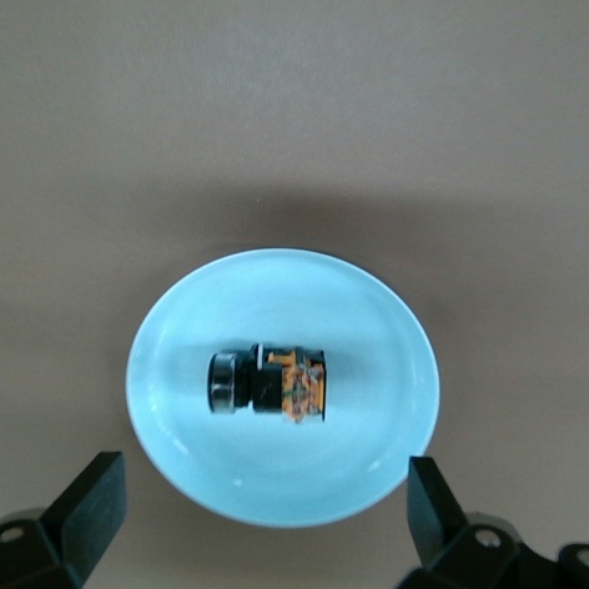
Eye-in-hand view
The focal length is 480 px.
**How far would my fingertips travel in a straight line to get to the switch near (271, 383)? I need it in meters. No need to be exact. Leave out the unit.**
0.11

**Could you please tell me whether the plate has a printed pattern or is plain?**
Plain, with no printed pattern

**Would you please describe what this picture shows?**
A small black and orange component with a silvery ring at one end lies on a light blue plate on a plain greyish surface, with two dark gripper fingers at the bottom corners.

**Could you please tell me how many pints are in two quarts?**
Four pints

